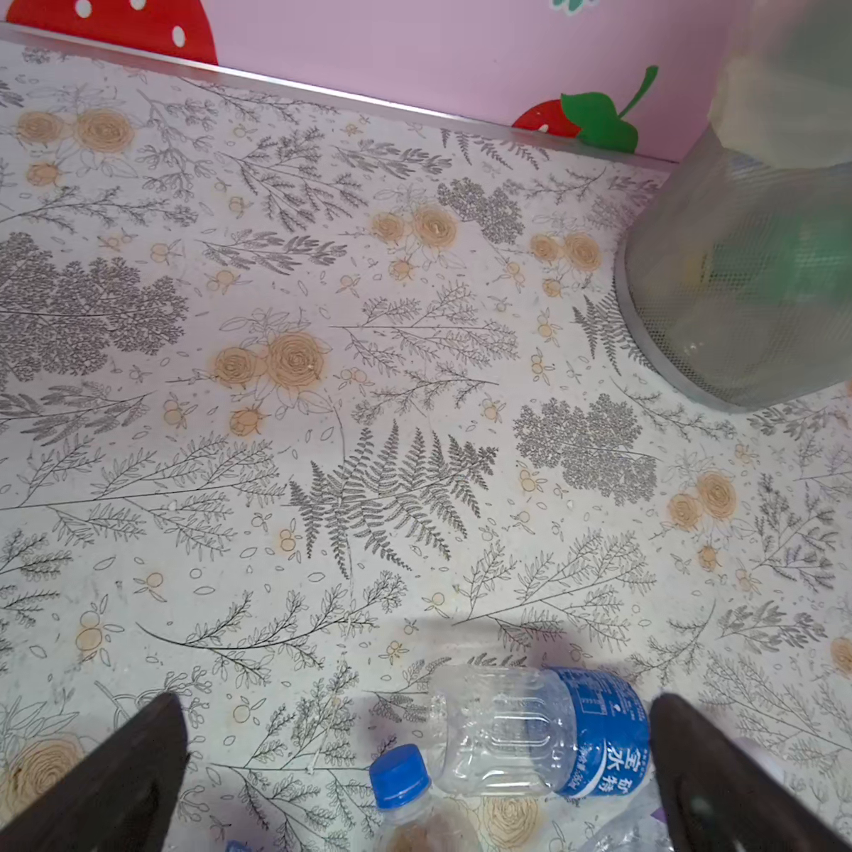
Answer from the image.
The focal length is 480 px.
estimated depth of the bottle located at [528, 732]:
10.1 inches
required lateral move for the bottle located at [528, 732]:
right
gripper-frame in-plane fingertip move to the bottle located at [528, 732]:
right by 2.2 inches / down by 6.2 inches
